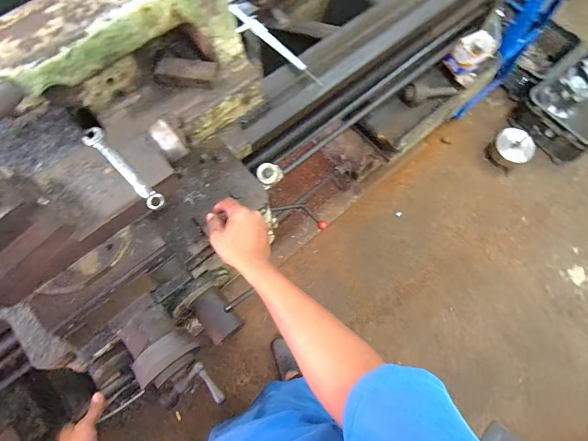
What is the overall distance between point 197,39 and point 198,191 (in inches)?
11.10

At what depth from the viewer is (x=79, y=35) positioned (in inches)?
20.56

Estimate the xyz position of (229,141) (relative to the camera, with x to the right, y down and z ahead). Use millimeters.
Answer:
(-132, -161, 722)

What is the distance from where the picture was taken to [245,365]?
4.646 ft

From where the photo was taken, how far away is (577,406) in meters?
1.392

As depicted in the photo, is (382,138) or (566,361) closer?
(382,138)

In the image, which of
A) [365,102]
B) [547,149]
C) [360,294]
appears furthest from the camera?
[547,149]

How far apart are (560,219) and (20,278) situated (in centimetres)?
201.8

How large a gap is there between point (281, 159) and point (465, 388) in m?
1.142

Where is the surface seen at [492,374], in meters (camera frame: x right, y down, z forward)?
(0.780, 0.607, 1.411)

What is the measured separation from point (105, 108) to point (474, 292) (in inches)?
58.75

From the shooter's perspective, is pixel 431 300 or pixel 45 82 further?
pixel 431 300

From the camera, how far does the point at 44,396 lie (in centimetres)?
99.1

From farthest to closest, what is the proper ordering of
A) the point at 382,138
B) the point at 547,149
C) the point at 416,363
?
the point at 547,149 → the point at 416,363 → the point at 382,138

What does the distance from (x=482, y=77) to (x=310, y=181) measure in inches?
31.97

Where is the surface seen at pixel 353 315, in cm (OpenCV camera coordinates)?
(25.6, 40.9, 153.9)

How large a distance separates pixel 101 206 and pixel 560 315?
1741 millimetres

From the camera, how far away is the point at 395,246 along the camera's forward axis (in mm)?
1612

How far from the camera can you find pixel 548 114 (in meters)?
1.680

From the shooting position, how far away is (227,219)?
0.541 meters

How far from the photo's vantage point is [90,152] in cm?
55.9

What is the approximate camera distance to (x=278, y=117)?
2.566 ft
